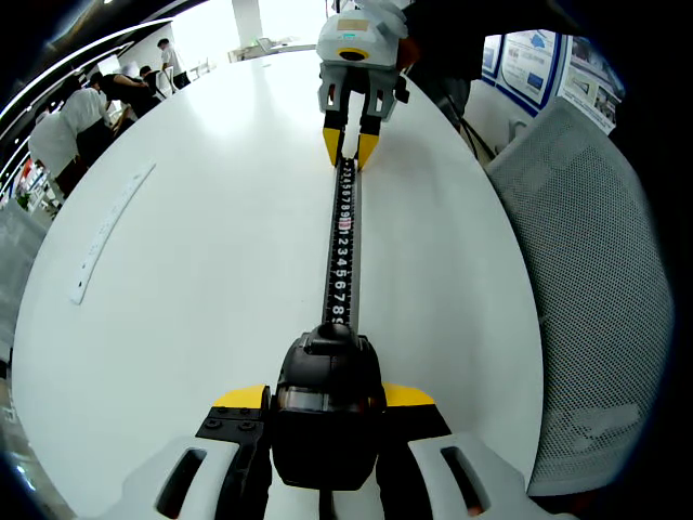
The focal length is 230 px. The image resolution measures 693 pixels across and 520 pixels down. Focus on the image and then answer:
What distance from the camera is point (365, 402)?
0.074 meters

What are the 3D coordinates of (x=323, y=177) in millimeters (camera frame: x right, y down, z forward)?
(-14, -113, 249)

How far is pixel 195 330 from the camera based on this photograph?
0.170 m

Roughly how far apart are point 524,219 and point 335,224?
231mm

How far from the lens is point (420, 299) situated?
0.575 ft

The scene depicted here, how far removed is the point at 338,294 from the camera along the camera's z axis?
0.173 metres

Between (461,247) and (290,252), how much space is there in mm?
162

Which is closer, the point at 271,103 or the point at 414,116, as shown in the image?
the point at 414,116

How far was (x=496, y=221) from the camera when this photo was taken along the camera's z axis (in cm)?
21.1

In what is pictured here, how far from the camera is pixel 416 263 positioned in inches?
7.49

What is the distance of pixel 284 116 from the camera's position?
35.1cm

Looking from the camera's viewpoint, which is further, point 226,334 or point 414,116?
point 414,116

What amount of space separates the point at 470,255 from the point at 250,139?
1.189 ft

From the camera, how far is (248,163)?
0.278 metres

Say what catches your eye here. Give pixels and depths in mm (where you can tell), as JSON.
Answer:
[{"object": "grey mesh chair", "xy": [574, 271]}, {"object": "black tape measure", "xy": [328, 406], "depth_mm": 70}]

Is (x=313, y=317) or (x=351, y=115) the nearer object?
(x=313, y=317)

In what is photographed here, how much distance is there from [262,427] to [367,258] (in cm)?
15.7

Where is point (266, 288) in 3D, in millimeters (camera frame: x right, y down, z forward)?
(-58, 12, 186)
